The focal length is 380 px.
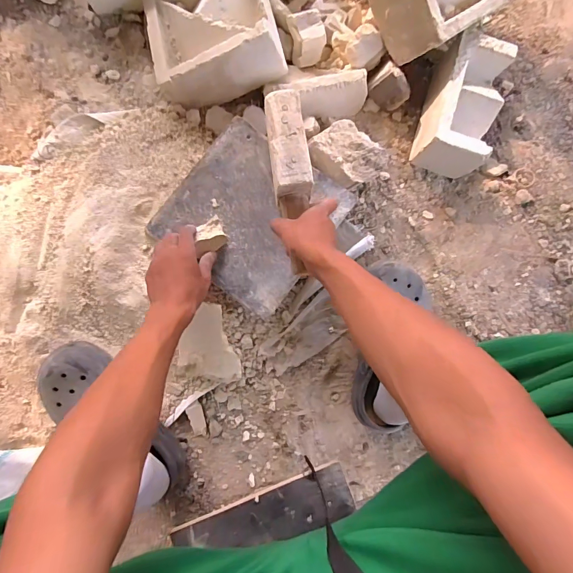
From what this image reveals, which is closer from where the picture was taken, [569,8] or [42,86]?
[42,86]

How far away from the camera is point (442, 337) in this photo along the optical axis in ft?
0.976

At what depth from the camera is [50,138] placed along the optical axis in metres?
0.625

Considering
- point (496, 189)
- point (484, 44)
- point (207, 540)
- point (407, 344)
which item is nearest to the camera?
point (407, 344)

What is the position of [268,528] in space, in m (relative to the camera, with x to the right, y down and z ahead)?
(-0.024, 0.314, 0.495)

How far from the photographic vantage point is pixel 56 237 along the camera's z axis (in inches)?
22.48

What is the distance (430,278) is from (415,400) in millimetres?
431

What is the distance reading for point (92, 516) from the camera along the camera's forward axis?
0.241 m

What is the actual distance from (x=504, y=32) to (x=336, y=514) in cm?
87.9

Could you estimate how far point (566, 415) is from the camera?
257 mm

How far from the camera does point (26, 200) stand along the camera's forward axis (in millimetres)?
599

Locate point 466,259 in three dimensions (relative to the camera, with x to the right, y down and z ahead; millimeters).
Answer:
(317, -49, 686)

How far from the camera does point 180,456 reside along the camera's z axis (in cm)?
59.5

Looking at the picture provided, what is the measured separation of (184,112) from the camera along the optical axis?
2.122 ft

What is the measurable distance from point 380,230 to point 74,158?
542mm

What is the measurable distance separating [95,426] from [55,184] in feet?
1.616

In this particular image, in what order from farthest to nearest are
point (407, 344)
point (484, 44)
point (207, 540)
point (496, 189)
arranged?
1. point (496, 189)
2. point (484, 44)
3. point (207, 540)
4. point (407, 344)

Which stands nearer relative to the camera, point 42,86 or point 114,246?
point 114,246

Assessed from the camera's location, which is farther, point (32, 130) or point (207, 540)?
point (32, 130)

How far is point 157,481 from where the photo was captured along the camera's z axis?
53.2 cm

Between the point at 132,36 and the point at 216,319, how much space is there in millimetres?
549

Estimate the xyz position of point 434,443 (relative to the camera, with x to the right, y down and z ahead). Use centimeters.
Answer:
(10.4, 11.2, 27.5)

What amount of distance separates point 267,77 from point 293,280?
0.340m
